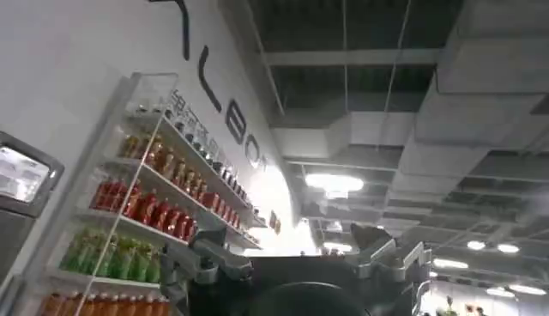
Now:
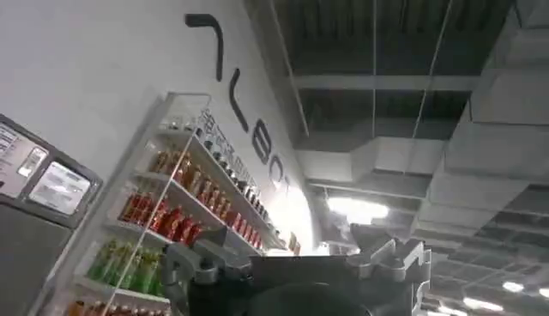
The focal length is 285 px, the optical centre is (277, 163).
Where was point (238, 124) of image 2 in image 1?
[209, 104]
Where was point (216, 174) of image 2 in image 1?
[190, 156]
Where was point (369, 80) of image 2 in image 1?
[340, 55]
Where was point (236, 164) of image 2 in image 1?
[210, 145]
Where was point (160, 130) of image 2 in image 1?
[127, 113]
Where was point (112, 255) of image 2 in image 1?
[86, 244]
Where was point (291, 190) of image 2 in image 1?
[268, 169]
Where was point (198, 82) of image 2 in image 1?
[164, 62]
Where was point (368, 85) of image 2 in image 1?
[339, 60]
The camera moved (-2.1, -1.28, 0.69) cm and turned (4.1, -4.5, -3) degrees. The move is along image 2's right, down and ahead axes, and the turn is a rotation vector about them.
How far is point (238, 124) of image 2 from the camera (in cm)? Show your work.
Match in image 1: (209, 104)
Lens distortion: small
Corrected for the turn = (209, 104) rotated by (-4.1, 4.5, 3) degrees = (236, 123)
Parallax in x = 236 - 238 = -2 px, too small to triangulate
Depth: about 309.2 cm
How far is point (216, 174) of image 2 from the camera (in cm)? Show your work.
Match in image 1: (190, 156)
Lens distortion: small
Corrected for the turn = (190, 156) rotated by (-4.1, 4.5, 3) degrees = (214, 172)
Parallax in x = 214 - 216 = -2 px, too small to triangulate
Depth: about 212.5 cm
